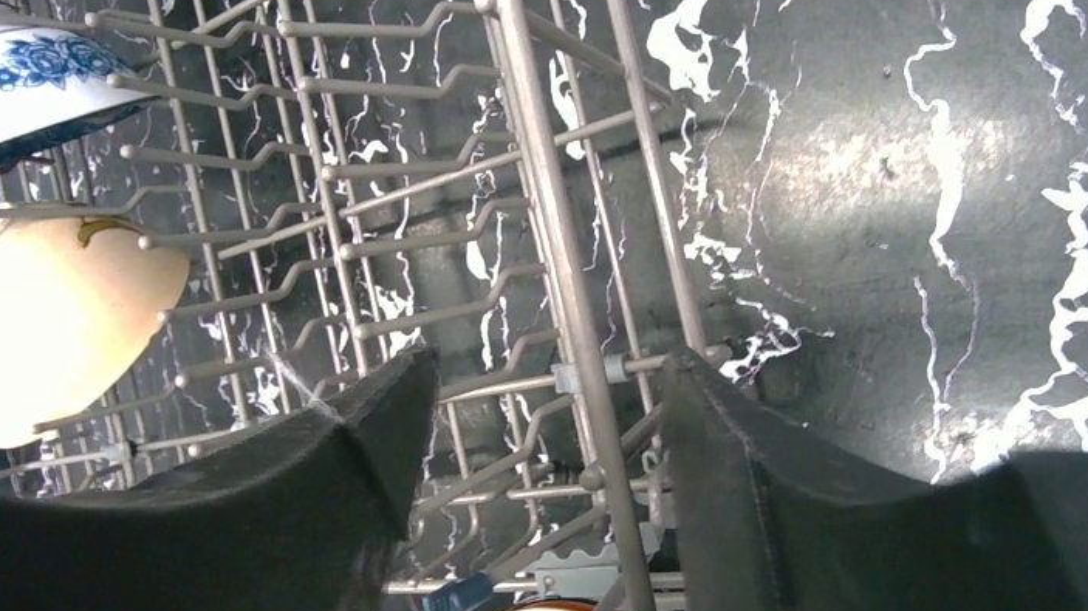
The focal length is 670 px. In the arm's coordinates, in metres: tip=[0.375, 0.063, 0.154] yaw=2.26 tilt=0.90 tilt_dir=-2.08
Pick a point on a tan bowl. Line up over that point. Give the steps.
Tan bowl: at (47, 293)
Spot straight below the gripper: (695, 307)
Error right in the image ≈ -0.239 m
Error up in the image ≈ 0.008 m
Image right, in the arm's axes = (cos(yaw), sin(yaw)) = (cos(2.26), sin(2.26)) = (-0.636, 0.772)
Image up, in the arm's axes = (-sin(yaw), cos(yaw)) = (-0.772, -0.636)
Move = error right × image right + error up × image up = -0.239 × (-0.636, 0.772) + 0.008 × (-0.772, -0.636) = (0.146, -0.190) m
Goal = tip + move = (0.375, 0.063) + (0.146, -0.190) = (0.521, -0.127) m
Distance to move = √(0.146² + (-0.190)²) = 0.240 m
Already lined up (within 0.02 m)? 0.240 ≥ 0.02, so no
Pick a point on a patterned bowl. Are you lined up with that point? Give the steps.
Patterned bowl: at (20, 95)
Spot straight below the gripper: (695, 307)
Error right in the image ≈ -0.249 m
Error up in the image ≈ 0.088 m
Image right, in the arm's axes = (cos(yaw), sin(yaw)) = (cos(2.26), sin(2.26)) = (-0.636, 0.772)
Image up, in the arm's axes = (-sin(yaw), cos(yaw)) = (-0.772, -0.636)
Move = error right × image right + error up × image up = -0.249 × (-0.636, 0.772) + 0.088 × (-0.772, -0.636) = (0.090, -0.248) m
Goal = tip + move = (0.375, 0.063) + (0.090, -0.248) = (0.465, -0.185) m
Distance to move = √(0.090² + (-0.248)²) = 0.264 m
Lined up (within 0.02 m)? 0.264 ≥ 0.02, so no
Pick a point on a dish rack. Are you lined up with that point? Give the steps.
Dish rack: at (302, 257)
Spot straight below the gripper: (695, 307)
Error right in the image ≈ -0.215 m
Error up in the image ≈ 0.020 m
Image right, in the arm's axes = (cos(yaw), sin(yaw)) = (cos(2.26), sin(2.26)) = (-0.636, 0.772)
Image up, in the arm's axes = (-sin(yaw), cos(yaw)) = (-0.772, -0.636)
Move = error right × image right + error up × image up = -0.215 × (-0.636, 0.772) + 0.020 × (-0.772, -0.636) = (0.121, -0.179) m
Goal = tip + move = (0.375, 0.063) + (0.121, -0.179) = (0.496, -0.116) m
Distance to move = √(0.121² + (-0.179)²) = 0.216 m
Lined up (within 0.02 m)? 0.216 ≥ 0.02, so no
